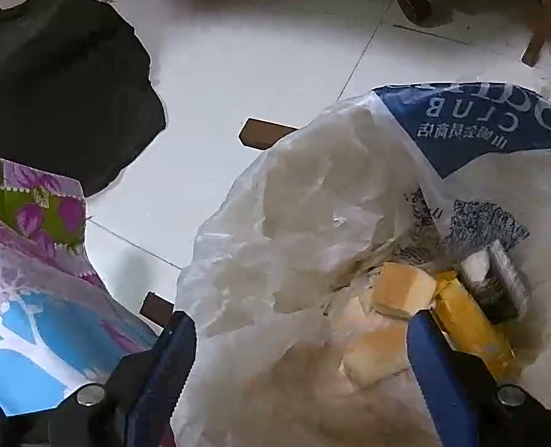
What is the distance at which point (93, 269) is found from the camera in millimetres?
464

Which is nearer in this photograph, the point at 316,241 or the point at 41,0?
the point at 316,241

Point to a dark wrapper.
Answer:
(500, 281)

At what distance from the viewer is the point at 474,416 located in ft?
0.207

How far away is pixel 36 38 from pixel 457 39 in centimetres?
107.6

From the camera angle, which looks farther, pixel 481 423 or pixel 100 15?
pixel 100 15

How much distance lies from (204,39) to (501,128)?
3.269 feet

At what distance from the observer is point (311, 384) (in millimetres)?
288

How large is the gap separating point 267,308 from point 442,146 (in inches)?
5.13

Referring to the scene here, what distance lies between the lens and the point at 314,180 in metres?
0.212

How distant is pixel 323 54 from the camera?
2.880ft

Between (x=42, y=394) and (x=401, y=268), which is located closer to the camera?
(x=42, y=394)

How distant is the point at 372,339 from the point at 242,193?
0.656ft

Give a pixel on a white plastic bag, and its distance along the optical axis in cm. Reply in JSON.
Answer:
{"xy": [304, 201], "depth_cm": 21.8}

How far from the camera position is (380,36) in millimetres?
870

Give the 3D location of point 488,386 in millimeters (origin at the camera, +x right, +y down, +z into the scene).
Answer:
(46, 37, 72)

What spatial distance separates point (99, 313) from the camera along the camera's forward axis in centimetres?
26.0

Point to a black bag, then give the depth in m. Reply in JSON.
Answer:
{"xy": [34, 79], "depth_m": 0.792}

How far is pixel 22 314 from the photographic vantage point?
162 millimetres

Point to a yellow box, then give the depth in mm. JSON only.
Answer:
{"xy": [473, 329], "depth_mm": 266}

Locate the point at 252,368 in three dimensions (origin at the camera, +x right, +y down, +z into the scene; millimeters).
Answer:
(-10, 61, 158)
